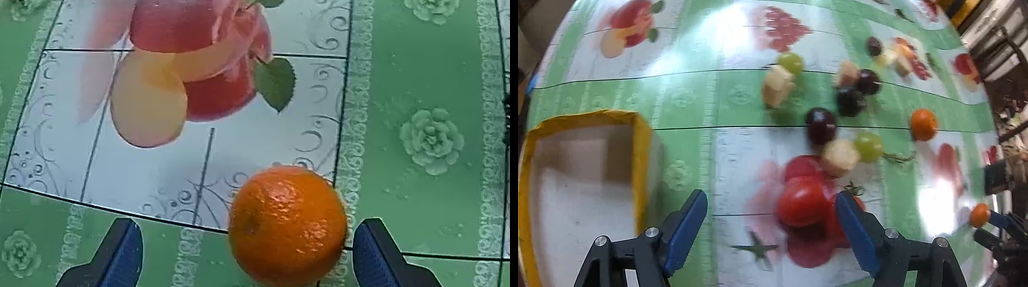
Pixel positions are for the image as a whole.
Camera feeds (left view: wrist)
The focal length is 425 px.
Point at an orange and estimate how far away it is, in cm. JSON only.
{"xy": [286, 226], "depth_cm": 10.7}
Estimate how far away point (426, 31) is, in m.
0.150
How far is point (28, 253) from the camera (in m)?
0.159
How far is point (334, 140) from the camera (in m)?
0.145
